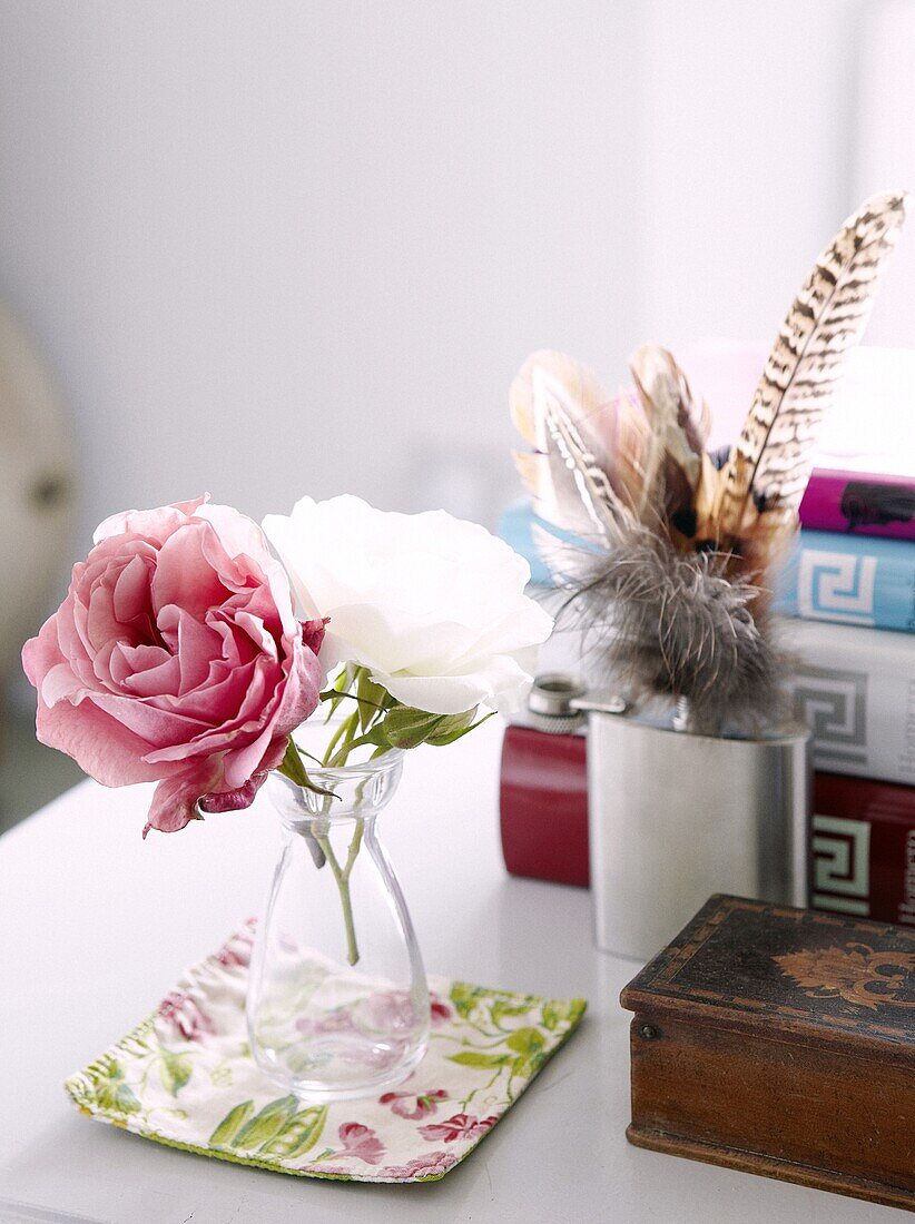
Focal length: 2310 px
Prompt: Quick one: depth of the stainless steel flask in centimetres? Tell me briefly.
Response: 83.1 cm.

Prompt: What's the as-the-crow-flies distance from the stainless steel flask seen at [684, 817] to the pink rose seen at [177, 661] in centimetres? Tell me briefly.
Response: Somewhere around 23.3 cm.

Prompt: Need the closer of the pink rose seen at [177, 661] and point [650, 891] to the camera. Tell me briefly.
Response: The pink rose seen at [177, 661] is nearer.

Prompt: Tell me how far into the scene the floral fabric napkin sits, measured from the camera. Give it in centimetres. Tell me briefly.
Response: It's 74.5 cm away.

